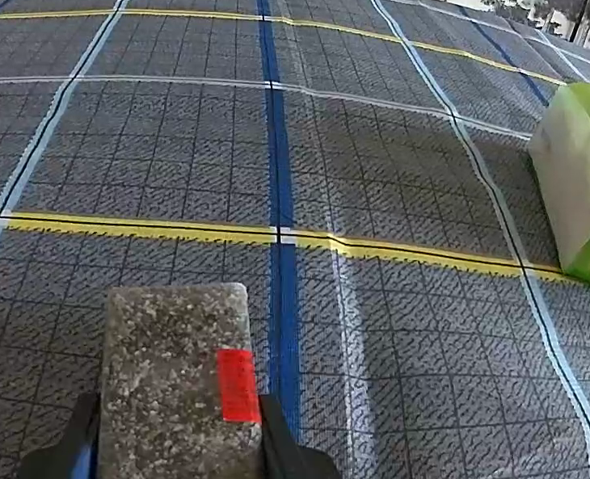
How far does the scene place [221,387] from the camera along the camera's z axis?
0.102 meters

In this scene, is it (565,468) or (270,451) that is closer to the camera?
(270,451)

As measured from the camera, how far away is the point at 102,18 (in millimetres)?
298

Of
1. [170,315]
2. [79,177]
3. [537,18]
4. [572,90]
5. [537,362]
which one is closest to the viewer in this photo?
[170,315]

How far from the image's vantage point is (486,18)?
45.3 centimetres

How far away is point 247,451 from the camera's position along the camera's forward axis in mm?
93

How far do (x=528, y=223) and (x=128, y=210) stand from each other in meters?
0.174

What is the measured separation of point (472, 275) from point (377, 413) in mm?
73

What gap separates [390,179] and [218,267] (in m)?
0.091

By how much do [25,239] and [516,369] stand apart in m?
0.175

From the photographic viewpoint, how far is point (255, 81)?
25.4 centimetres

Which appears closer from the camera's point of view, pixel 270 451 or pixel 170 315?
pixel 270 451

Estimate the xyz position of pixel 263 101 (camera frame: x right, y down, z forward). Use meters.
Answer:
(-0.013, -0.068, 0.240)

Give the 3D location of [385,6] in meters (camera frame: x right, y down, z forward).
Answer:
(0.089, -0.202, 0.401)

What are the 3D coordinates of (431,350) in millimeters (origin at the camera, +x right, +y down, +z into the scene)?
(45, 34, 152)

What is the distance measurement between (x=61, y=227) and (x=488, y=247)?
165mm

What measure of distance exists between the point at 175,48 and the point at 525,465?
0.880 ft

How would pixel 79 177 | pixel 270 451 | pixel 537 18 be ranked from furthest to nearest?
pixel 537 18
pixel 79 177
pixel 270 451

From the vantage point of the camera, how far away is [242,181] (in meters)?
0.193

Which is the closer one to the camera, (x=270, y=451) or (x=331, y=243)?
(x=270, y=451)

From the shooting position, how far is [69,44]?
0.266m

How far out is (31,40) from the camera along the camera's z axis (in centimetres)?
26.7

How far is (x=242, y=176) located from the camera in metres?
0.195
